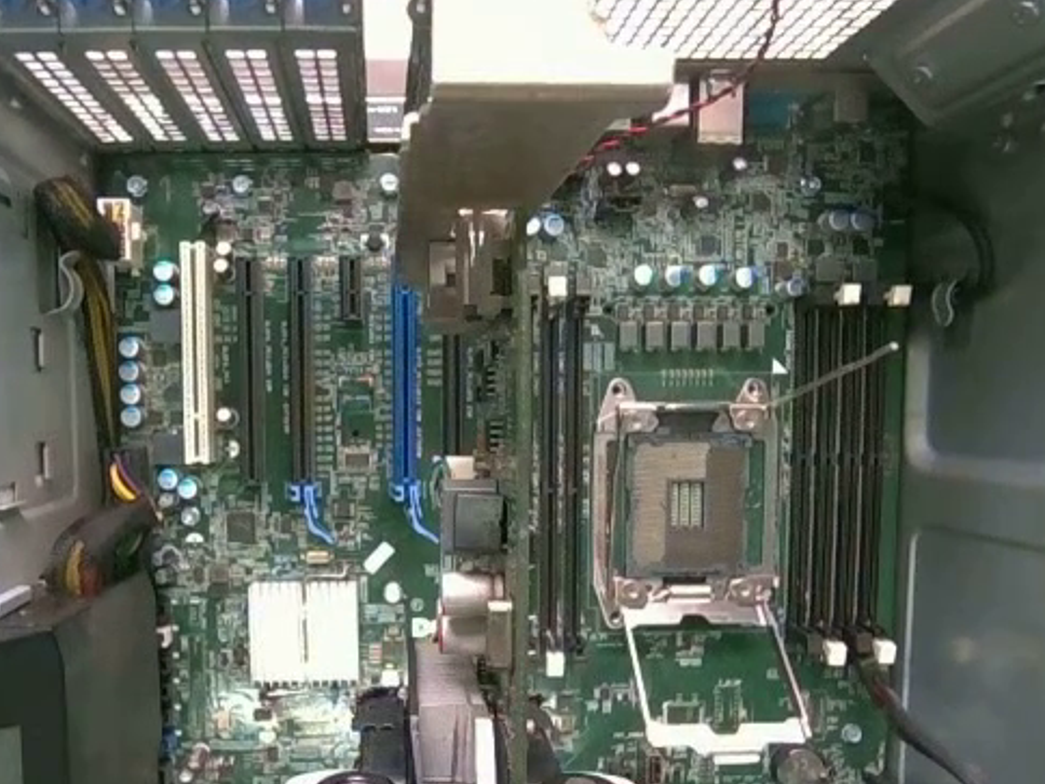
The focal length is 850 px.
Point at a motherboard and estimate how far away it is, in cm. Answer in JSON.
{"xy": [301, 420], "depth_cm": 34.2}
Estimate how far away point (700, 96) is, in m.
0.311
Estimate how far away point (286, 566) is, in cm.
34.9
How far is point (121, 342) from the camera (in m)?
0.340
